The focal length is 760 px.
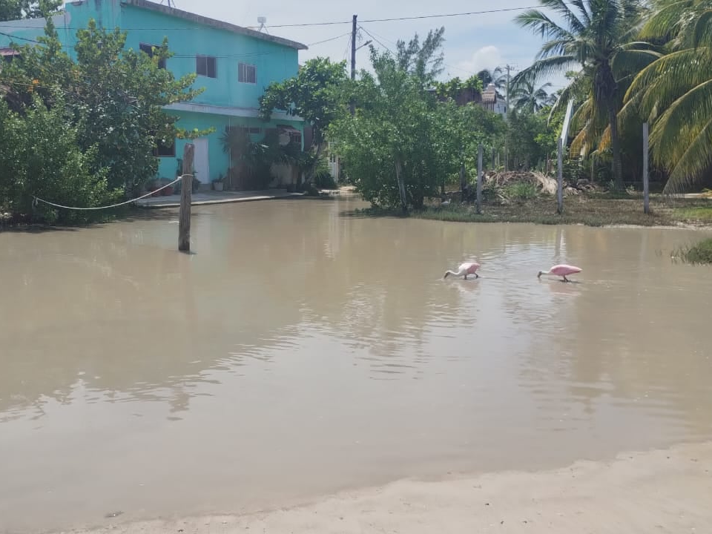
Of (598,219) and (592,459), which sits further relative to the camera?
(598,219)

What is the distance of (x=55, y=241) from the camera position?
14859 millimetres

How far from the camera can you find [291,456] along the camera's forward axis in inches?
189

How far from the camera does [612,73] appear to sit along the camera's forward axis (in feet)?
88.1

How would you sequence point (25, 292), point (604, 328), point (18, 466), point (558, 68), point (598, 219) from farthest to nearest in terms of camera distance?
1. point (558, 68)
2. point (598, 219)
3. point (25, 292)
4. point (604, 328)
5. point (18, 466)

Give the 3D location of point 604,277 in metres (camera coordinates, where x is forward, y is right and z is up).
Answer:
(11.22, 3.60, -0.15)

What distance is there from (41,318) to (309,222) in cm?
1170

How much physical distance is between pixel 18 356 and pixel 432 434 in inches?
159

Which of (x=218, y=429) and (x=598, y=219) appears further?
(x=598, y=219)

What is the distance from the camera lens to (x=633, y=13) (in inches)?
1048

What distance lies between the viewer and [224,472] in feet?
14.9

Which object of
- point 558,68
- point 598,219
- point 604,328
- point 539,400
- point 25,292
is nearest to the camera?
point 539,400

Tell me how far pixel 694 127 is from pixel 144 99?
1549cm

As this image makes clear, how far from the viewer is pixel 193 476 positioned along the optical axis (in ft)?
14.7

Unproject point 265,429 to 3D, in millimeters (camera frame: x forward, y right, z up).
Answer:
(5231, -620, -1119)

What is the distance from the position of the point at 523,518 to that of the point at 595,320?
16.1ft

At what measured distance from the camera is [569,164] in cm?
3086

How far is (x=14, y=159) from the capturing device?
16336 millimetres

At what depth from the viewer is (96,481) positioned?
14.4ft

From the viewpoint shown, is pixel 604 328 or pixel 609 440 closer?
pixel 609 440

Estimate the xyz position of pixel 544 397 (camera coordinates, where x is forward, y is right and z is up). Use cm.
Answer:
(594, 145, -100)

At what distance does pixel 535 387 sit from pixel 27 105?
58.0 ft

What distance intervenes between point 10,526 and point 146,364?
290 cm
